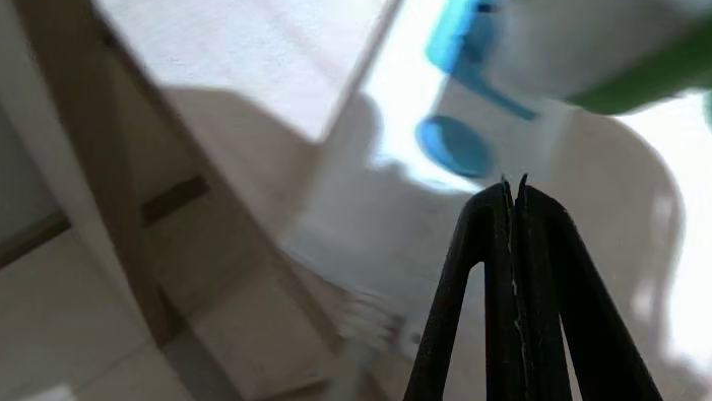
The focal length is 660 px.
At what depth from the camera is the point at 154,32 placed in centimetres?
19.0

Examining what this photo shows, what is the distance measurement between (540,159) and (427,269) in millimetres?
57

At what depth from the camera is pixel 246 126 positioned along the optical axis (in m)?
0.190

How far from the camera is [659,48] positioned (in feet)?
0.389

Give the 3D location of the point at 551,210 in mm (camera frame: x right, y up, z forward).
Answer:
(36, -2, 118)

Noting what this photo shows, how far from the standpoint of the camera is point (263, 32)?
0.200 meters

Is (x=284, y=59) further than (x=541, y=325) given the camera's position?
Yes

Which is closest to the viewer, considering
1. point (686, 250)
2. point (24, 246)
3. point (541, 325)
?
point (541, 325)

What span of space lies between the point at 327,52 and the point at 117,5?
0.188 ft

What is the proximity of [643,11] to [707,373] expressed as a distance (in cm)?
15.4

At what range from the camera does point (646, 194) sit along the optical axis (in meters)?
0.226

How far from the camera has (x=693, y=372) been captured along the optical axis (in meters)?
0.212

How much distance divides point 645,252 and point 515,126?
0.066m

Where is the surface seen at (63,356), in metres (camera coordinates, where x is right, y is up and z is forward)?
(-0.351, -0.193, 0.851)

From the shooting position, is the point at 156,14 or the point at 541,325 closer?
the point at 541,325

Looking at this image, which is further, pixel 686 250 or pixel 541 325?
pixel 686 250

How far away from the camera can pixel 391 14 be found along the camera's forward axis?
0.213 metres

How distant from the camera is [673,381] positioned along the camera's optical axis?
0.209 metres

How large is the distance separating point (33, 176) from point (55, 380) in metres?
0.260

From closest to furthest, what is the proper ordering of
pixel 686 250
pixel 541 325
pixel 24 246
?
pixel 541 325 < pixel 686 250 < pixel 24 246

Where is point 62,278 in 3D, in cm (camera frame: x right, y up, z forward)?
(-35.9, -9.9, 87.4)

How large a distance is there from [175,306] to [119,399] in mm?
130

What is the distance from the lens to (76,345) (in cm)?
85.6
